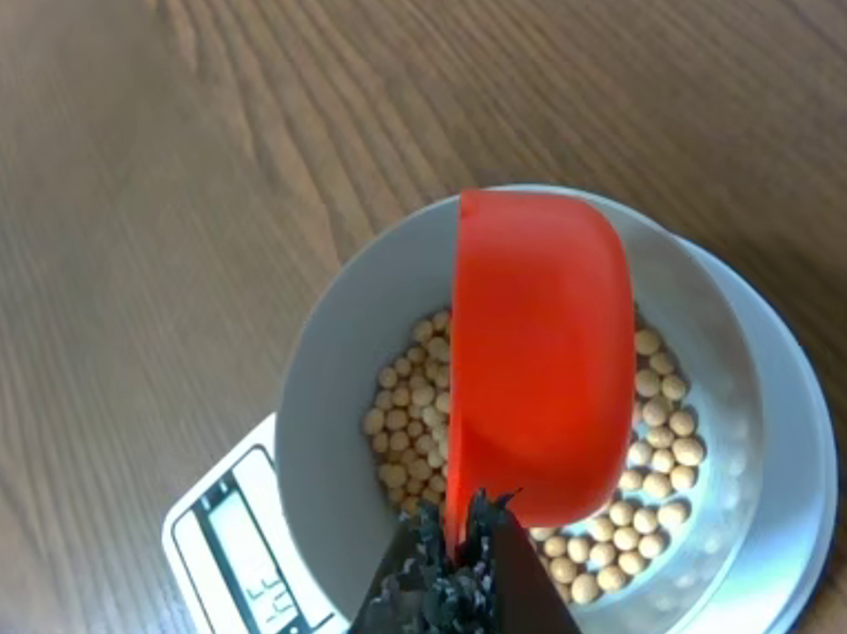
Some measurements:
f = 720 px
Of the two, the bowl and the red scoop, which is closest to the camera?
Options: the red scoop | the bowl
the red scoop
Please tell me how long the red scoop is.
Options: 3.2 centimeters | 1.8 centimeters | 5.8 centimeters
5.8 centimeters
